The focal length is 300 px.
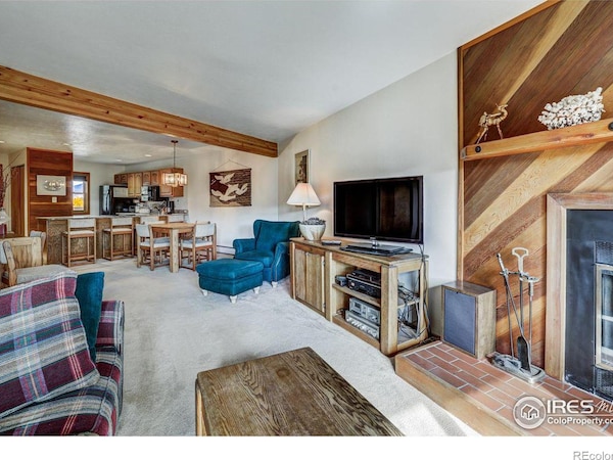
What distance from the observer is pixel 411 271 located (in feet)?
8.15

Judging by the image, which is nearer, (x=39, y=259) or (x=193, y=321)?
(x=193, y=321)

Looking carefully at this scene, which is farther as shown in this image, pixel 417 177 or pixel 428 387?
pixel 417 177

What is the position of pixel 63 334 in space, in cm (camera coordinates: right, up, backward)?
(-95, -41, -118)

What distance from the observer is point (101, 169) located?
8.49 m

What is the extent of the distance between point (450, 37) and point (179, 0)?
183 centimetres

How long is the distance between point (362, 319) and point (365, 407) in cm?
158

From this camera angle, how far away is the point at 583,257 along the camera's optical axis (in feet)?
5.22

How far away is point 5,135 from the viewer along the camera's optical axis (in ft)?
16.9

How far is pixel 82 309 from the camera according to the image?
1400mm

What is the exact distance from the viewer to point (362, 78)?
2.77 metres

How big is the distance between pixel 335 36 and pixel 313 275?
2.13 meters

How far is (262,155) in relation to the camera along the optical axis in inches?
220

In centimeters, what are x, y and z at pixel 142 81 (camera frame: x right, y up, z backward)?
(-159, 144, -289)

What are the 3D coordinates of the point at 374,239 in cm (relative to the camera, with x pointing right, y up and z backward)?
(62, -9, -265)

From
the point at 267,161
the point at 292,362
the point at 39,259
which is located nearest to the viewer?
the point at 292,362

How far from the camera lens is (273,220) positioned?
5677 millimetres

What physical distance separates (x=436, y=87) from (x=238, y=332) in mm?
2702

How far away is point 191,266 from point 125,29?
13.2 ft

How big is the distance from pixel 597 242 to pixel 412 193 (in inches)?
43.8

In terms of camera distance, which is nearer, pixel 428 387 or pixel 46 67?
pixel 428 387

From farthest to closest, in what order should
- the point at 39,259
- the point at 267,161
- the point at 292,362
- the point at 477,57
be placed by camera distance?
1. the point at 267,161
2. the point at 39,259
3. the point at 477,57
4. the point at 292,362

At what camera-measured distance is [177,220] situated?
6.91 meters
